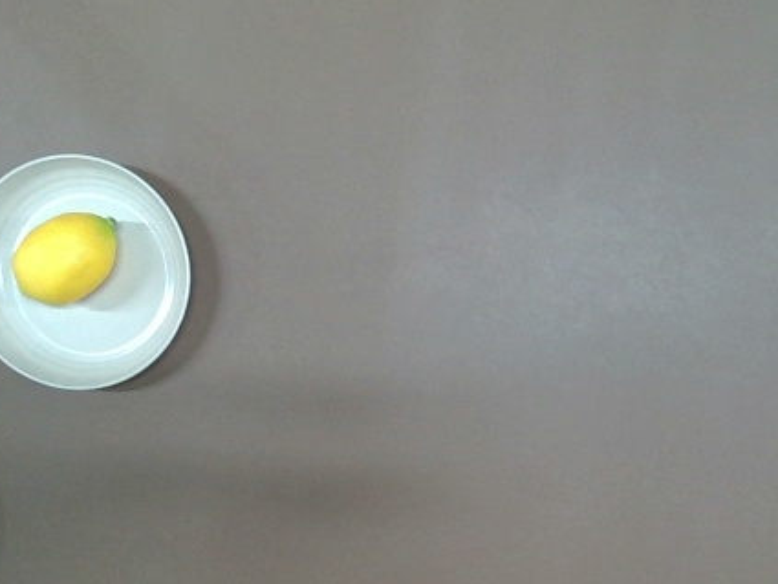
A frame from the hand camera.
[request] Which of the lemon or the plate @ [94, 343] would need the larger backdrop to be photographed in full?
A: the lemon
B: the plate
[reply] B
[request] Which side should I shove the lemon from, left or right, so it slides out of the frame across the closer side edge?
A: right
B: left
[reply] A
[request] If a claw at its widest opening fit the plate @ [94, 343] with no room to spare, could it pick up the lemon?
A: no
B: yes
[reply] B
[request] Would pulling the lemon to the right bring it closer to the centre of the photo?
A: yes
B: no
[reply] A
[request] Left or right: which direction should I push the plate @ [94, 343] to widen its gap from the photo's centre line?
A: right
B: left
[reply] B
